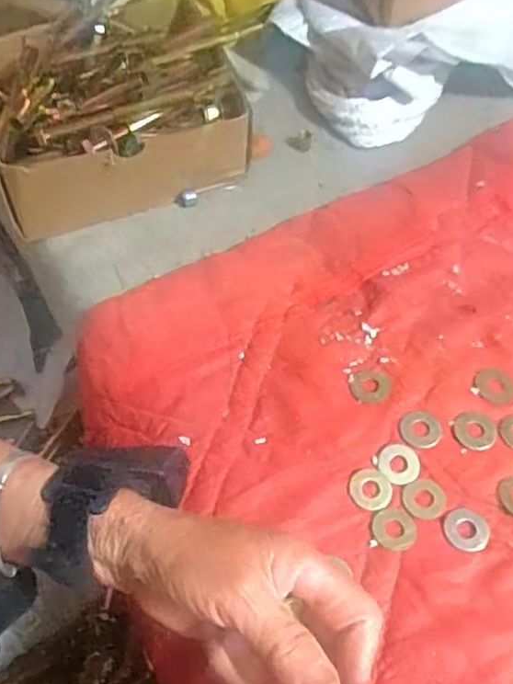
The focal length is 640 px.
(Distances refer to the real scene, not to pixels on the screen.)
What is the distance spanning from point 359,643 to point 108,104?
36.4 cm

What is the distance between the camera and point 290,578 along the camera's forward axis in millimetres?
277

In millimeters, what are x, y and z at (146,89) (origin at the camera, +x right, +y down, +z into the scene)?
(-73, -165, 436)

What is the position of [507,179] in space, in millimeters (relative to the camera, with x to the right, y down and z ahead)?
(178, -114, 482)

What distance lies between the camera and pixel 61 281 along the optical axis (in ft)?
1.519

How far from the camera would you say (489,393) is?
0.399 metres

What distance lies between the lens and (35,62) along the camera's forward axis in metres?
0.447

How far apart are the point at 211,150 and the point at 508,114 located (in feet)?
0.817

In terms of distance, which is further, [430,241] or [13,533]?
[430,241]

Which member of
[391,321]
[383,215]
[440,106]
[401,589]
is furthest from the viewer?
[440,106]

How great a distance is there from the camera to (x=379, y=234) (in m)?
0.459

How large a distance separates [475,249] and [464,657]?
0.875ft

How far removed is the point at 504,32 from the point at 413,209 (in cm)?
19.6

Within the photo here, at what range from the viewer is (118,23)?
0.477 meters

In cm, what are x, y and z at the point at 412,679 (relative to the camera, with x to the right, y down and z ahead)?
(7.9, 17.2, 31.2)

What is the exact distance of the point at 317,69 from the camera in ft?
1.819

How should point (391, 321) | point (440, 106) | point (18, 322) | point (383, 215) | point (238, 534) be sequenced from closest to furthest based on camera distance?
1. point (238, 534)
2. point (391, 321)
3. point (383, 215)
4. point (440, 106)
5. point (18, 322)

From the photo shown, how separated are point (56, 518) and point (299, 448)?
14.8 cm

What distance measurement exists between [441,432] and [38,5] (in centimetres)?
44.0

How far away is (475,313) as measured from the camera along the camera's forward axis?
42.9cm

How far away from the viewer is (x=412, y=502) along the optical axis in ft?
1.190

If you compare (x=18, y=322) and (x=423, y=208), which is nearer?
(x=423, y=208)

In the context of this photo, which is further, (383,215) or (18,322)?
(18,322)
